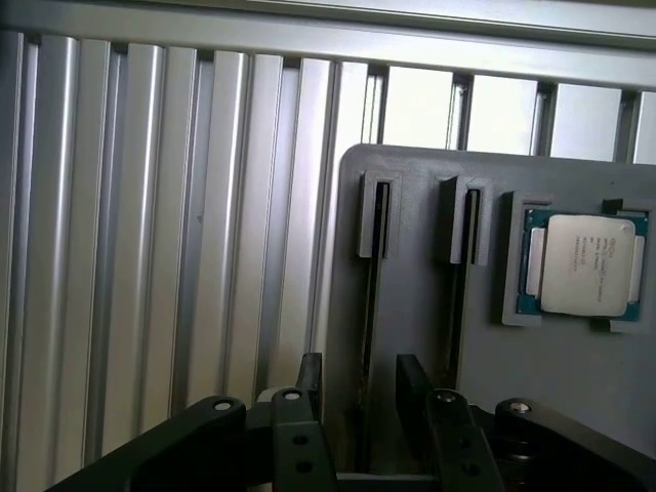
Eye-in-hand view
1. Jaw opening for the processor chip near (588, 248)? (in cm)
3.7 centimetres
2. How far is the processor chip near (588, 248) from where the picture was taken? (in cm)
16.8 centimetres
